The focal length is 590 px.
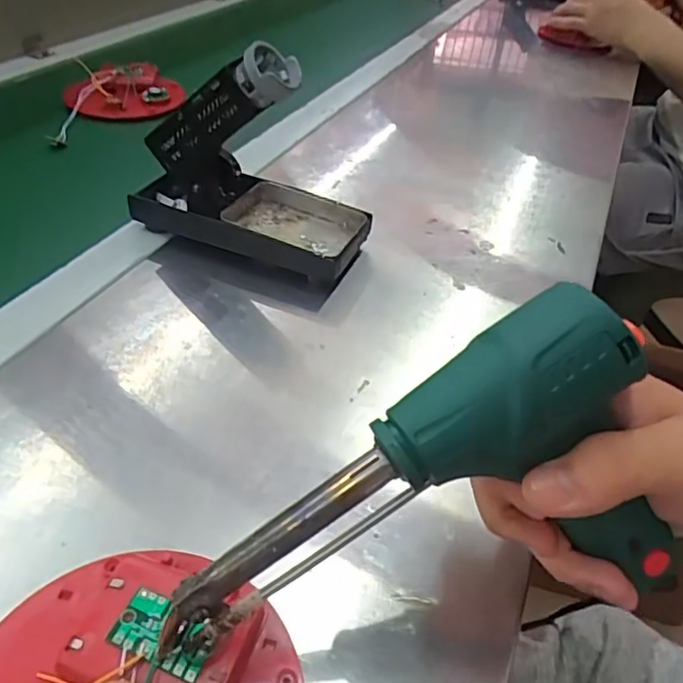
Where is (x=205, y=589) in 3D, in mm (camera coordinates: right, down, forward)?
(-44, 80, 192)

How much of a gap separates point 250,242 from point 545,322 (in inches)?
10.64

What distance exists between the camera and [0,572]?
0.812 feet

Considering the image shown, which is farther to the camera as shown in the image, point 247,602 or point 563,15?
point 563,15

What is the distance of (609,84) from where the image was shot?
3.416 feet

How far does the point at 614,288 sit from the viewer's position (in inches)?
40.58

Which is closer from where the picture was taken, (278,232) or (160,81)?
(278,232)

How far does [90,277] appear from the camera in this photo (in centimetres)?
40.9

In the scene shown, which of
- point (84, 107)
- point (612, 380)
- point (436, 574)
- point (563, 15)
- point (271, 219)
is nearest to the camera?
point (612, 380)

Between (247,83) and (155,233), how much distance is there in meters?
0.138

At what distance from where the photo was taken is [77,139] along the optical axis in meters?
0.597

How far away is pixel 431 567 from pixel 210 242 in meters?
0.271

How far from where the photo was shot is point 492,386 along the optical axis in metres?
0.187

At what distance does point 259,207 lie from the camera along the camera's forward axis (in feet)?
1.530

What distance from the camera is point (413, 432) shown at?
18.8 centimetres

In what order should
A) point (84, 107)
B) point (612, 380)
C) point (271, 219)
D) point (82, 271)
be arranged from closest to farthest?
1. point (612, 380)
2. point (82, 271)
3. point (271, 219)
4. point (84, 107)

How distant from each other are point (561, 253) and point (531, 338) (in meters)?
0.337

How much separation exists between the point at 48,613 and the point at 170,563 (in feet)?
0.159

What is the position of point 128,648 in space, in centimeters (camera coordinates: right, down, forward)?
(-7.4, 10.7, 20.7)

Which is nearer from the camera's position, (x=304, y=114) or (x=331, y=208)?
(x=331, y=208)

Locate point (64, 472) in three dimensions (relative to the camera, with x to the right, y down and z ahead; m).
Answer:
(-0.133, 0.063, 0.285)

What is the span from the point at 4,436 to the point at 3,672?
0.401 ft

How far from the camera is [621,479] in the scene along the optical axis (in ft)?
0.636
